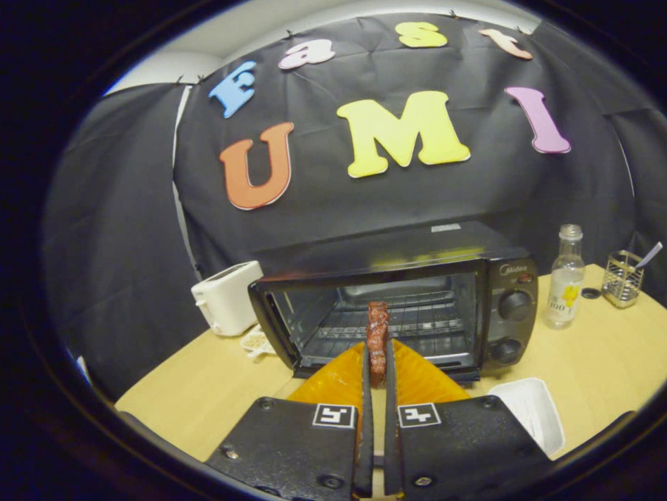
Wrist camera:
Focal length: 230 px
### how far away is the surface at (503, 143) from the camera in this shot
About 433 mm.

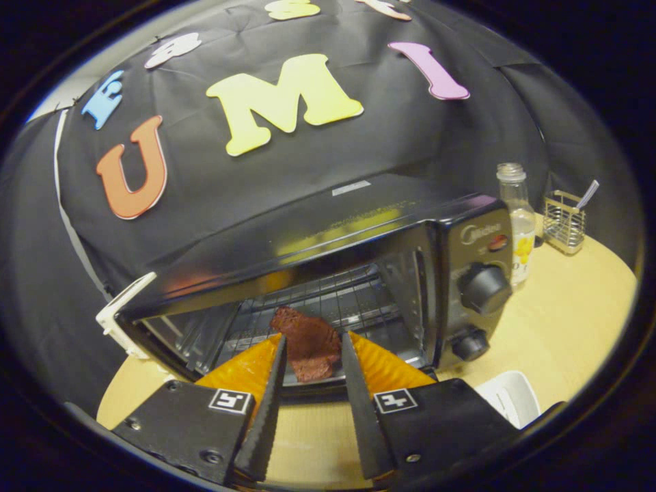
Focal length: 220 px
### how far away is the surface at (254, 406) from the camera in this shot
About 59 mm.

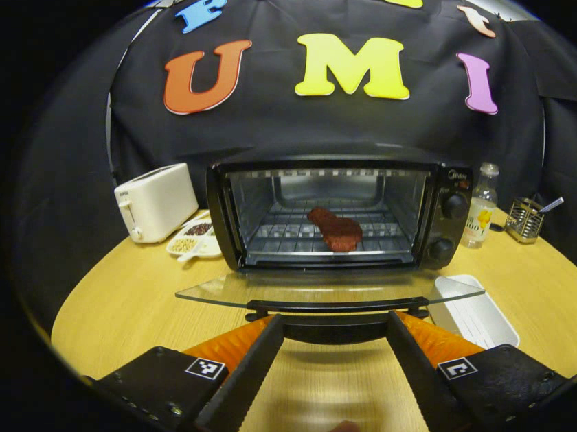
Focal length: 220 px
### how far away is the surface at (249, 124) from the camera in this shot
About 563 mm.

